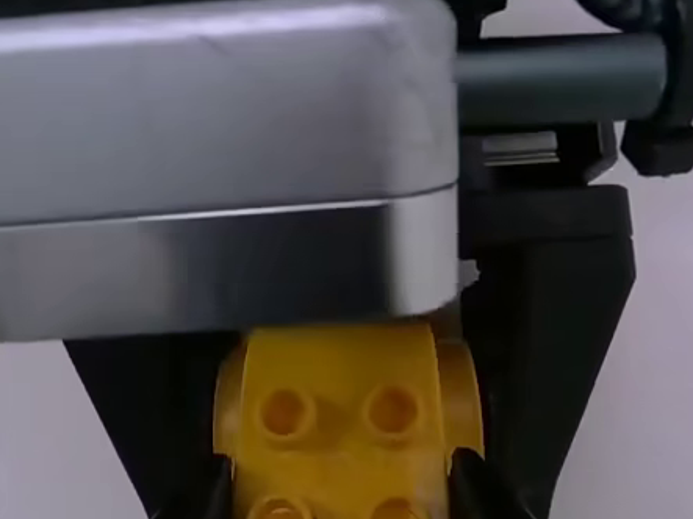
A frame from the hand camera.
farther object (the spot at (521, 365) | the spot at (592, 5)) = spot at (521, 365)
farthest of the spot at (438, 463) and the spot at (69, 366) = spot at (69, 366)
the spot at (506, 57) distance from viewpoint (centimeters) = 7.9
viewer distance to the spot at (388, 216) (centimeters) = 6.7
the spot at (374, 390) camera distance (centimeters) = 9.3
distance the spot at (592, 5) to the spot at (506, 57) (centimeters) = 1.3
